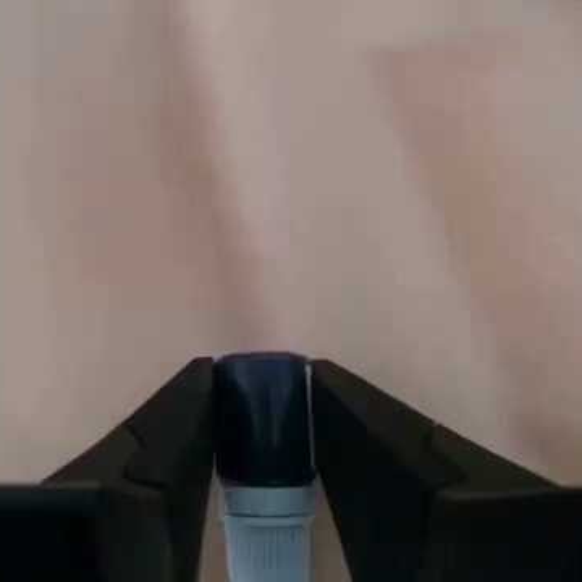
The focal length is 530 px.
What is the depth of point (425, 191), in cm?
13.0
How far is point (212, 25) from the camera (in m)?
0.152
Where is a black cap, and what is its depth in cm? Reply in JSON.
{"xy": [261, 393], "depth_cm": 9.8}
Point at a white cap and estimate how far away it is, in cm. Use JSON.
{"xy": [267, 514], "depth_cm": 9.7}
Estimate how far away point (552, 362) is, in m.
0.115
